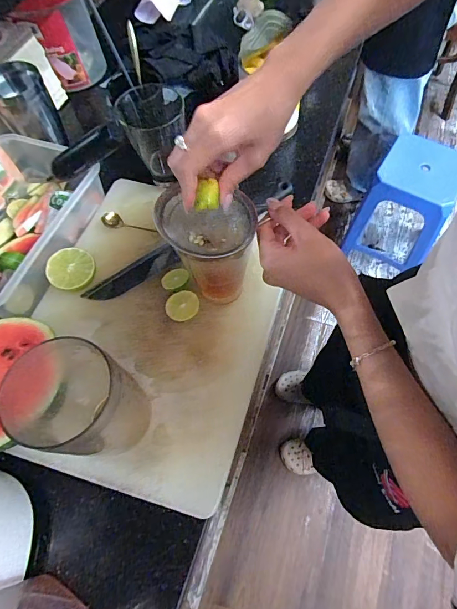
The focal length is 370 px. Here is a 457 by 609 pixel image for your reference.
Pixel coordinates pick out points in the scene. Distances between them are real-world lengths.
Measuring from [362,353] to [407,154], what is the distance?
110.0 cm

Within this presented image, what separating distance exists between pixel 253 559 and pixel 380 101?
4.807 ft

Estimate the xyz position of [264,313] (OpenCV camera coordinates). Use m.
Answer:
(0.049, 0.011, 0.481)

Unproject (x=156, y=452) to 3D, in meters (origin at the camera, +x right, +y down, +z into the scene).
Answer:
(-0.076, 0.160, 0.415)

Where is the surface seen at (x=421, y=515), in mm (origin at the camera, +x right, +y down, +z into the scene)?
(143, 154, 264)

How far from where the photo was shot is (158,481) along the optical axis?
0.40 metres

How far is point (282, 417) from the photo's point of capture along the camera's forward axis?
1.24m

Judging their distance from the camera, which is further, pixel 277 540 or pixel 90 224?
pixel 277 540

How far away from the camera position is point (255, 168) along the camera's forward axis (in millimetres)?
338

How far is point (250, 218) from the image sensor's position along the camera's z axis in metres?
0.38

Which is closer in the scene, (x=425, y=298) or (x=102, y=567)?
(x=425, y=298)

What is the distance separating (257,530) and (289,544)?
100mm

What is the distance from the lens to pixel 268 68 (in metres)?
0.31

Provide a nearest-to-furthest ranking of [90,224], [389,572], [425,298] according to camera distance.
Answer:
[425,298]
[90,224]
[389,572]

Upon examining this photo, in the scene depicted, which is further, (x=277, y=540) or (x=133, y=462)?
(x=277, y=540)

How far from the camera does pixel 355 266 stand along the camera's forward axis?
4.803 feet

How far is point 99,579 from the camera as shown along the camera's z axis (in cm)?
39.4

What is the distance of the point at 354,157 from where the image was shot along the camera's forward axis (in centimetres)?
146.1

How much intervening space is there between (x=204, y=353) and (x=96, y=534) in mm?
218

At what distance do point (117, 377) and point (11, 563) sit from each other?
219 mm

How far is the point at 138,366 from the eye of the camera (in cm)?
46.0

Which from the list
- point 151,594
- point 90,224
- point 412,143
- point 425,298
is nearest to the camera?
point 425,298

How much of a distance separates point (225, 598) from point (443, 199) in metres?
1.32
